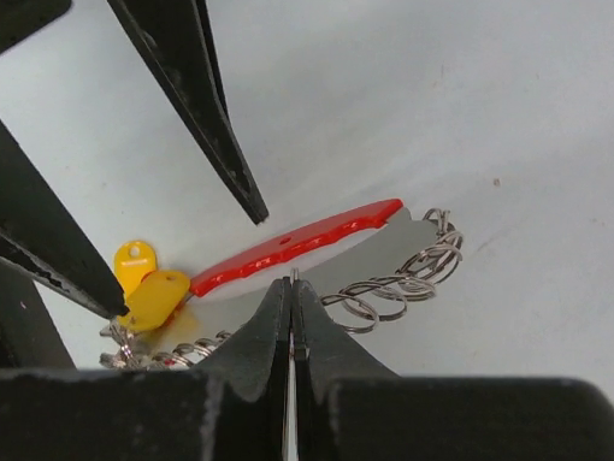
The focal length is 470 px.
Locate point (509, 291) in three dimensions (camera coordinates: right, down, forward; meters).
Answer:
(0.109, 0.033, 0.255)

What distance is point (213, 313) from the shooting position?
247 millimetres

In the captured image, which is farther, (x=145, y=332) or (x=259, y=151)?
(x=259, y=151)

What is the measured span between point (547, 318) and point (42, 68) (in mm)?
314

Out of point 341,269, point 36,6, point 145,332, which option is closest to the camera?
point 36,6

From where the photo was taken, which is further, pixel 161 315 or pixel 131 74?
pixel 131 74

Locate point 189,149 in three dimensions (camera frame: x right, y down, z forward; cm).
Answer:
(-6.5, -4.5, 26.0)

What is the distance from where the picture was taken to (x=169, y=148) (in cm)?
26.0

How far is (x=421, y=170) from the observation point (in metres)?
0.263

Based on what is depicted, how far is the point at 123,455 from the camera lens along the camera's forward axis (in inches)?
1.20

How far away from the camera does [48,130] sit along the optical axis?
10.23 inches

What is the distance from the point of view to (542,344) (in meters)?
0.252

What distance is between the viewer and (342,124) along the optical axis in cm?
26.5

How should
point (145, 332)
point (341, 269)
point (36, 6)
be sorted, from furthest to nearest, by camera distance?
point (341, 269)
point (145, 332)
point (36, 6)

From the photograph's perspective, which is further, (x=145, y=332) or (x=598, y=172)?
(x=598, y=172)

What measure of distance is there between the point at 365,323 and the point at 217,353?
0.588 ft

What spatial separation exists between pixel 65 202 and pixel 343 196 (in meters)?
0.153

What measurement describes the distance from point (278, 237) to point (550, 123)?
16.8cm

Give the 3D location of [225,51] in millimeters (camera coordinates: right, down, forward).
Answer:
(-47, -103, 269)

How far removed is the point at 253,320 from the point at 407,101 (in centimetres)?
20.0

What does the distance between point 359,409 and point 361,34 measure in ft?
0.897

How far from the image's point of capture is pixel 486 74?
27.3 cm

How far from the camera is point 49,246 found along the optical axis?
121 mm
